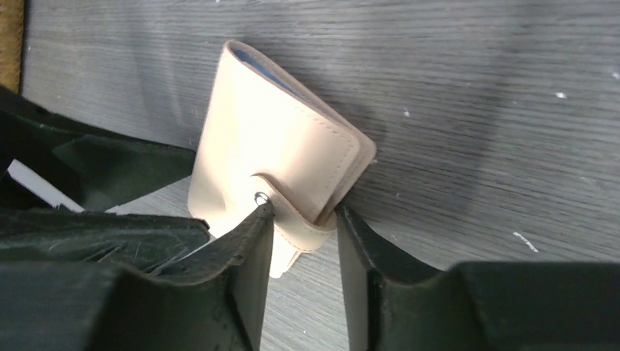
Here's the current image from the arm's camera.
1. If I'm looking through this camera, how far away is the spot at pixel (434, 30)?
A) 18cm
B) 10cm
B
2. Compared with the spot at pixel (332, 312), is the spot at pixel (527, 123) closer to the camera?
A) Yes
B) No
A
3. Estimate how far from the lens the spot at pixel (550, 57) is.
A) 37cm
B) 76cm
C) 18cm
D) 9cm
D
4. I need the depth offset of the spot at pixel (315, 265) relative to the spot at pixel (587, 35), please.
A) 22cm
B) 10cm
C) 14cm
B
